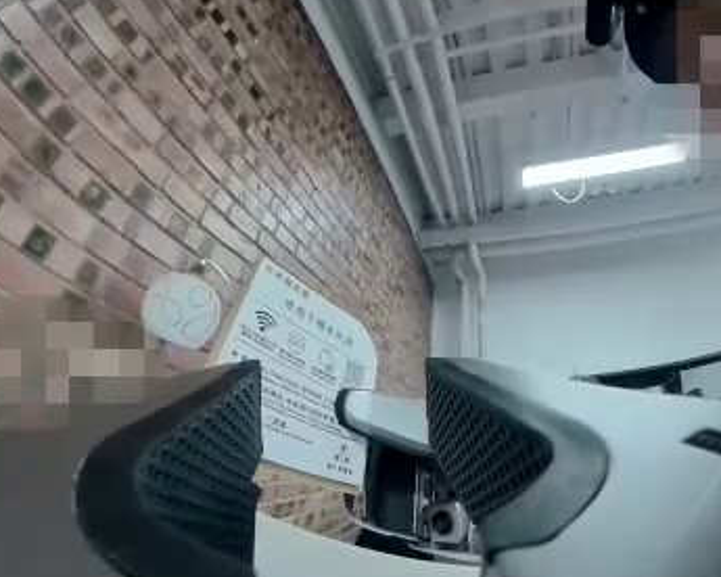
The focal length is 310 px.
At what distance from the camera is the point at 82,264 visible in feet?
1.369

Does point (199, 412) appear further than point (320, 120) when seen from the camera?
No

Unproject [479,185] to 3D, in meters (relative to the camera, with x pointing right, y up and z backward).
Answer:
(1.157, 0.946, -2.798)

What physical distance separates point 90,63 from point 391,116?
6.115 ft

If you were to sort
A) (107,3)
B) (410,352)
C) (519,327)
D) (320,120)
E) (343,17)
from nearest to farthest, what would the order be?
(107,3) → (320,120) → (343,17) → (410,352) → (519,327)

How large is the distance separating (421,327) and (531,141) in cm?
183.9

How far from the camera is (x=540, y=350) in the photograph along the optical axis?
9.061 feet

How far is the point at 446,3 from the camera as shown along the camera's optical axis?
4.291 feet

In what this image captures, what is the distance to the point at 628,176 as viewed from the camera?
2277 mm

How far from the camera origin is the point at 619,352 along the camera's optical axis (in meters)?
2.486

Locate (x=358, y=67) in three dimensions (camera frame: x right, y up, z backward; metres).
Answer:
(-0.002, 1.486, -1.786)

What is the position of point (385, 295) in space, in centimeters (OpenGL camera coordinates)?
(14.8, -4.6, -189.6)

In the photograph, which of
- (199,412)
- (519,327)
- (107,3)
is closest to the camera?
(199,412)

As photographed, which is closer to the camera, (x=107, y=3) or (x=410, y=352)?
(x=107, y=3)

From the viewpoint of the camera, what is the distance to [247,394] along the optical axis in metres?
0.095

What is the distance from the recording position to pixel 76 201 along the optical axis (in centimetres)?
39.2

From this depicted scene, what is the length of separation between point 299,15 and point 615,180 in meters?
2.994

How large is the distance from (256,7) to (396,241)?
1.643m

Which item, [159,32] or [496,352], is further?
[496,352]

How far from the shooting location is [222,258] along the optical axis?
0.720 m

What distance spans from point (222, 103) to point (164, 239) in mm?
393

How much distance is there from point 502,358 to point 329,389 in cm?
302.6

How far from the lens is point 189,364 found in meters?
0.641
